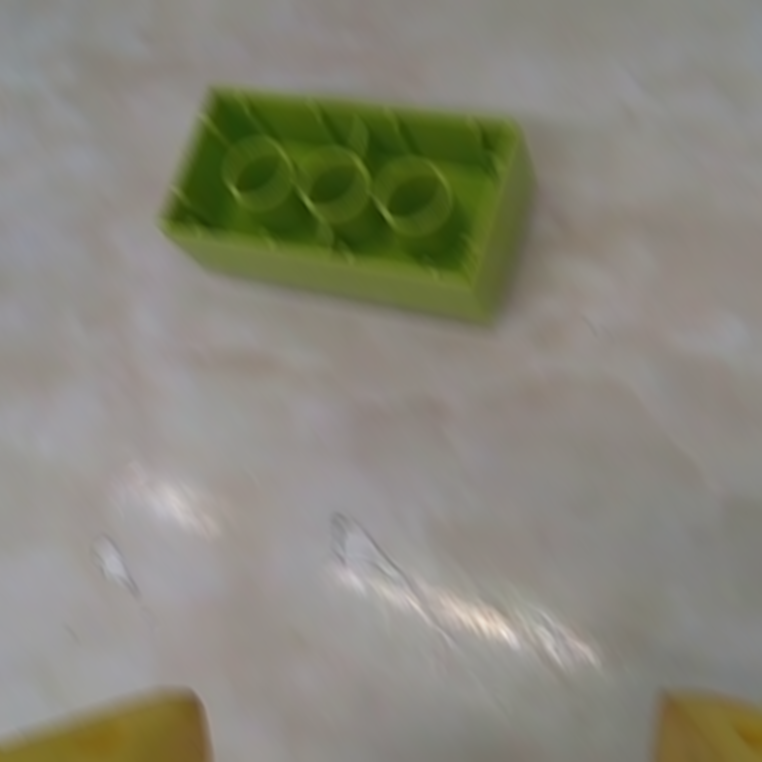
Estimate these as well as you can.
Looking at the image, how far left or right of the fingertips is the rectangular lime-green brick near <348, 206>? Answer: 1.4 cm to the left
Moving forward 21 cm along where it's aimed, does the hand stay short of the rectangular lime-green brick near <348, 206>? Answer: No
